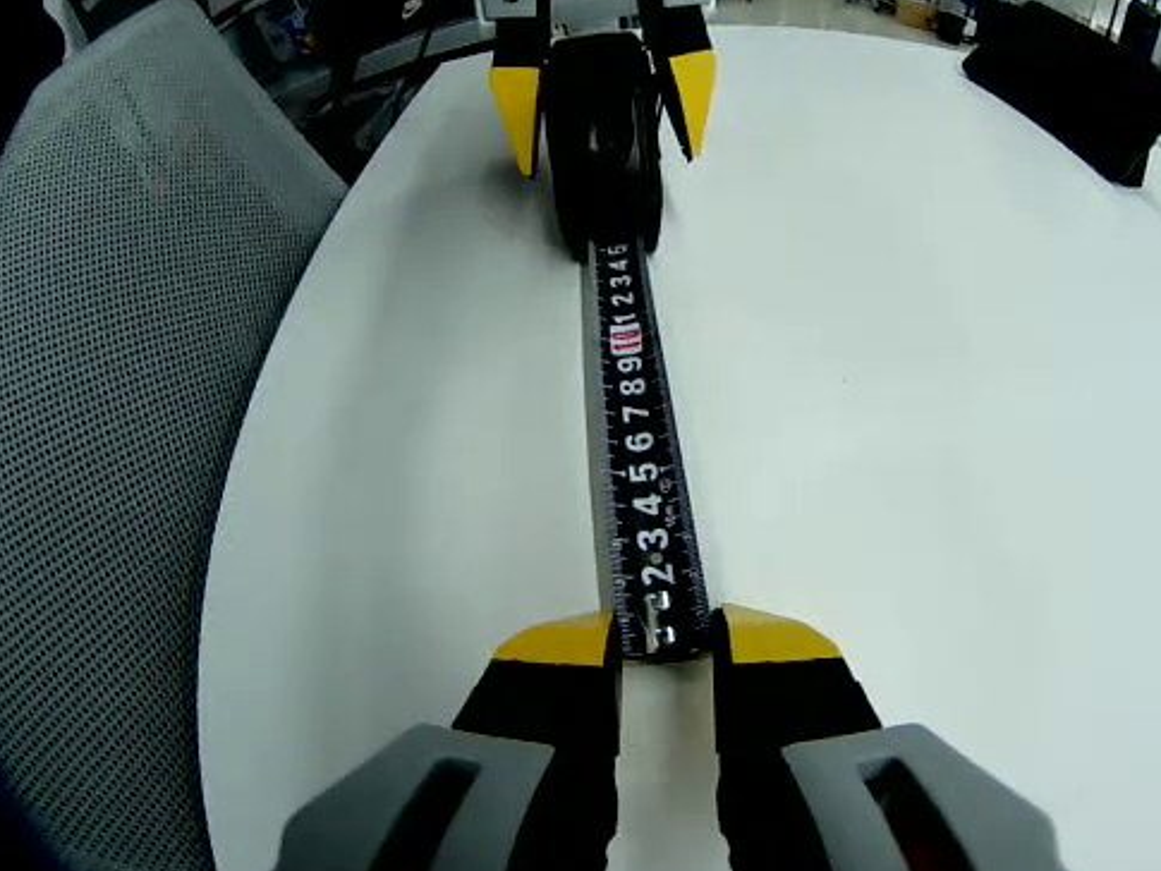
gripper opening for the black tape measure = 23 mm
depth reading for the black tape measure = 133 mm
